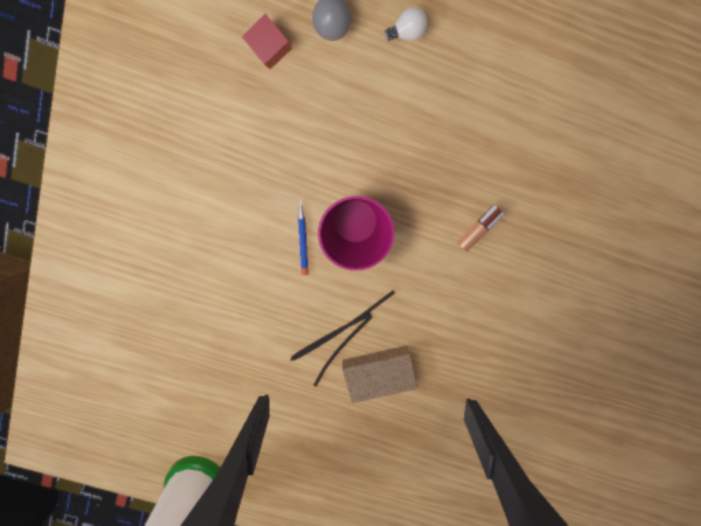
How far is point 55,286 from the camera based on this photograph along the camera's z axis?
0.555 m

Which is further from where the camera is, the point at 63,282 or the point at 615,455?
the point at 615,455

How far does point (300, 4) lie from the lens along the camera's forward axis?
18.06 inches

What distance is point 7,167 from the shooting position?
4.657 feet

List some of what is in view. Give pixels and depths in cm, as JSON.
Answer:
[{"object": "bulb", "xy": [408, 25], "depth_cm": 43.8}, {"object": "battery", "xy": [479, 228], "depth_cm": 51.2}, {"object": "block", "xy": [267, 41], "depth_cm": 43.8}, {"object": "box", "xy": [379, 374], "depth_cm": 56.1}, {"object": "ball", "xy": [332, 19], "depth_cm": 42.6}, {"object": "cup", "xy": [356, 233], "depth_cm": 52.9}]

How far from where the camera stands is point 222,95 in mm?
486

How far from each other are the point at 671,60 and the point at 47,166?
756 millimetres

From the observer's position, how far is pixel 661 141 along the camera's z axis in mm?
499

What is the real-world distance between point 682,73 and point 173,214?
63.5 cm

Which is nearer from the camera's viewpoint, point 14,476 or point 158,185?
point 158,185

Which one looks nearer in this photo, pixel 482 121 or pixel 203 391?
pixel 482 121

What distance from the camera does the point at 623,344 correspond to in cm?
57.6

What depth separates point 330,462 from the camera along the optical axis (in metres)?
0.636

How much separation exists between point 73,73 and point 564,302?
0.678m

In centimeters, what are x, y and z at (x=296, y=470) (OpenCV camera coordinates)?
(-8.4, 32.3, 64.0)

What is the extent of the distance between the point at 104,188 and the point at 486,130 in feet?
1.572

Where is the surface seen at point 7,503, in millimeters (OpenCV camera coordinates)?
(-1416, 992, 1696)

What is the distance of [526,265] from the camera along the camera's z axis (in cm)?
54.4
